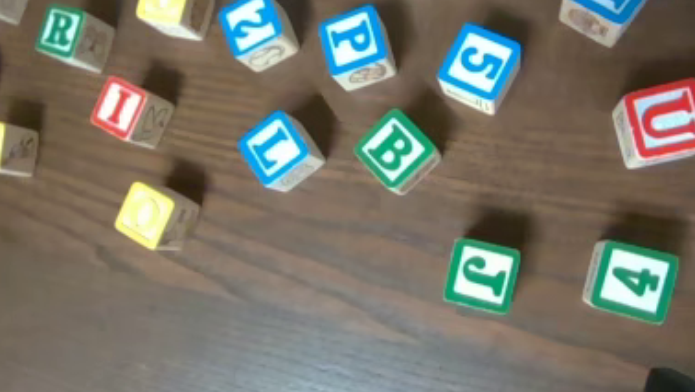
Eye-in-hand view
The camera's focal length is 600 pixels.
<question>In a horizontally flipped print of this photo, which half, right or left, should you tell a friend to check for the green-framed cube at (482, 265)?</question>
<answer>left</answer>
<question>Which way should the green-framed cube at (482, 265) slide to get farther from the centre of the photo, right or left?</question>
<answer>right</answer>
